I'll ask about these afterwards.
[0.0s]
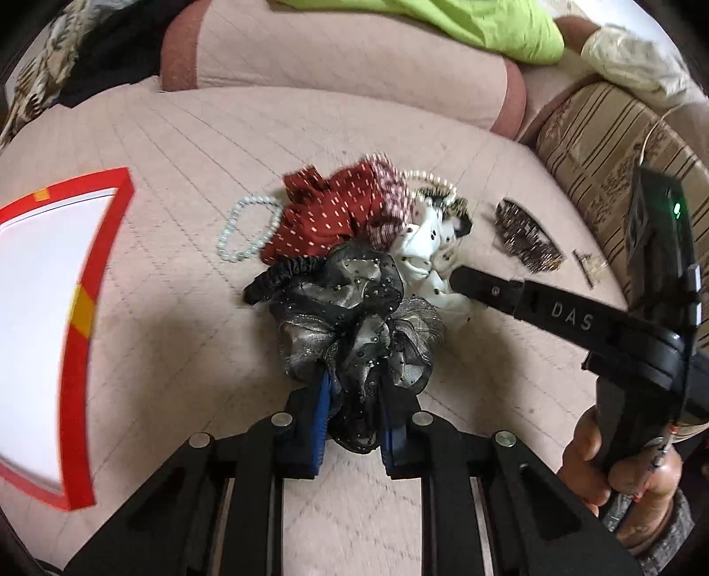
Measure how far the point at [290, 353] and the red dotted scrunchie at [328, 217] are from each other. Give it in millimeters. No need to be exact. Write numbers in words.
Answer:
Eighty millimetres
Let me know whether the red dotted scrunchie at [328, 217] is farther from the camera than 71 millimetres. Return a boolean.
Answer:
True
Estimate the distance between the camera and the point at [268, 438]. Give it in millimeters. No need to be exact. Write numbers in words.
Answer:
Sixty-seven millimetres
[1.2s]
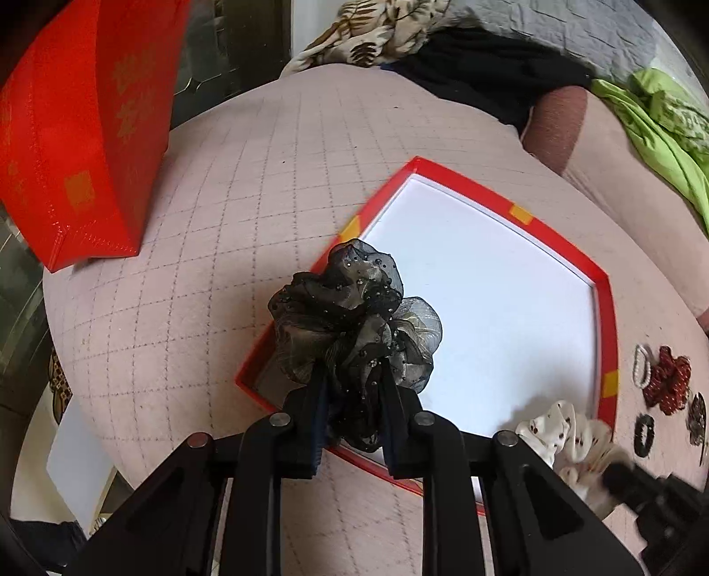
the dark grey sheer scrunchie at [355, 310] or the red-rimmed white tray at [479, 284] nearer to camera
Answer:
The dark grey sheer scrunchie
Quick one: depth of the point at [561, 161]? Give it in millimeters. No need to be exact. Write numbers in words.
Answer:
Three hundred seventy-seven millimetres
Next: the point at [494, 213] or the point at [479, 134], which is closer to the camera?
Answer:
The point at [494, 213]
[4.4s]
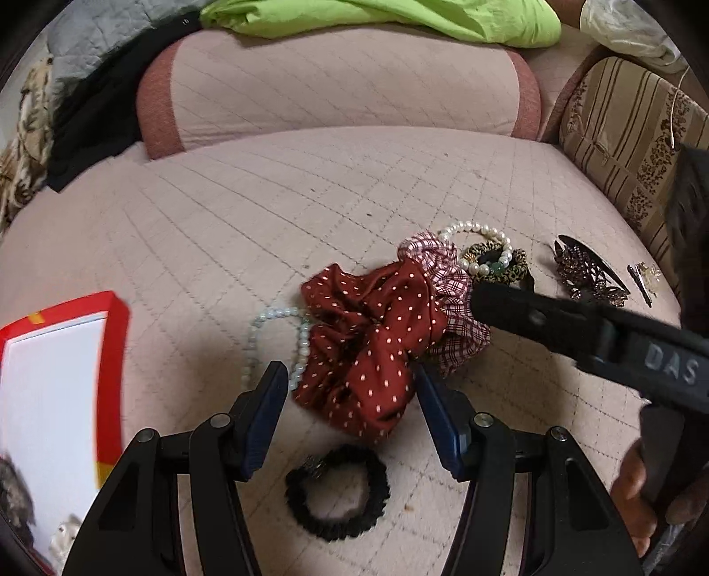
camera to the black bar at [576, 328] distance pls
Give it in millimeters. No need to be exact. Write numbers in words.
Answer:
Sixty-six millimetres
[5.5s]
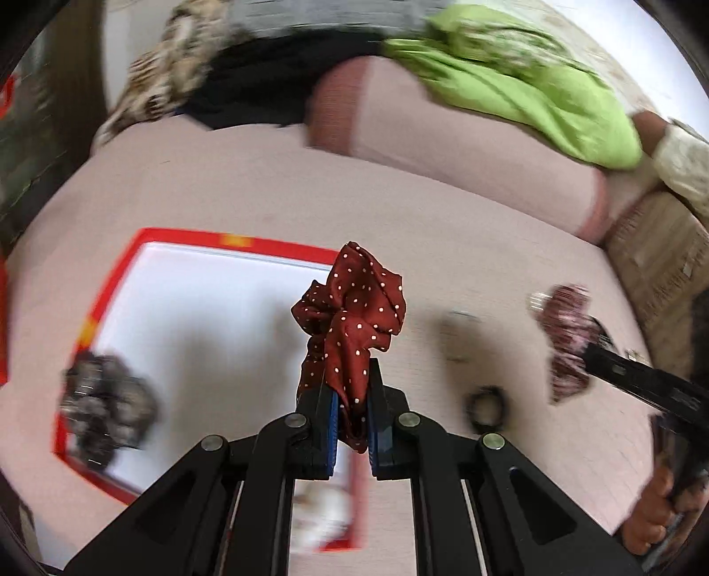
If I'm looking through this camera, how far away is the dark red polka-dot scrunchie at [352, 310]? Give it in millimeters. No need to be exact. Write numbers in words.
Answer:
One hundred sixteen millimetres
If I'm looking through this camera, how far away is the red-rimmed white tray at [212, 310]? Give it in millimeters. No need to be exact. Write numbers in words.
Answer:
Two hundred twenty-six millimetres
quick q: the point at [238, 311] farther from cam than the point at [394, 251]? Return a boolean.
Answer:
False
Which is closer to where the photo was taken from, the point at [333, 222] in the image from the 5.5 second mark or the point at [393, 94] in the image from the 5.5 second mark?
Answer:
The point at [333, 222] in the image from the 5.5 second mark
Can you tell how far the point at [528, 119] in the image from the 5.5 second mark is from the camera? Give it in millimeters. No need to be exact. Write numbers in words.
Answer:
Three hundred eighty-seven millimetres
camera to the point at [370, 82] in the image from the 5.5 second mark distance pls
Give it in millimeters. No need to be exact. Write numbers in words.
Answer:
Four hundred one millimetres
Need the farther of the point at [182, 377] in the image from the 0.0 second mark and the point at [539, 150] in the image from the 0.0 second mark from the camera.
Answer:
The point at [539, 150] in the image from the 0.0 second mark
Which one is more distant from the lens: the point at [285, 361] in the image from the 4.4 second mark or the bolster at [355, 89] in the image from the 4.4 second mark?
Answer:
The bolster at [355, 89] in the image from the 4.4 second mark
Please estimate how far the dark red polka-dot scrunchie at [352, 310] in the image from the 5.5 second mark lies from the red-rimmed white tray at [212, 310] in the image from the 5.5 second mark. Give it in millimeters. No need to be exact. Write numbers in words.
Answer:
One hundred seventy millimetres
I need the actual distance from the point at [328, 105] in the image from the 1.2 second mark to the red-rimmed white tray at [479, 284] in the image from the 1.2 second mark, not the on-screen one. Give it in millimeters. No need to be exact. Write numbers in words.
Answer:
Three hundred seventy-five millimetres
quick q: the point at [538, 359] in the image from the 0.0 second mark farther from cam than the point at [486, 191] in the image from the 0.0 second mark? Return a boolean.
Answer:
False
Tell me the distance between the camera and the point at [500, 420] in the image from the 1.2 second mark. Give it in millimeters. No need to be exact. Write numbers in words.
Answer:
One hundred forty-eight millimetres
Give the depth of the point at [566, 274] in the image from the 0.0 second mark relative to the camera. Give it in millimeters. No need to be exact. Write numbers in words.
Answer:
Two hundred seventy-nine millimetres
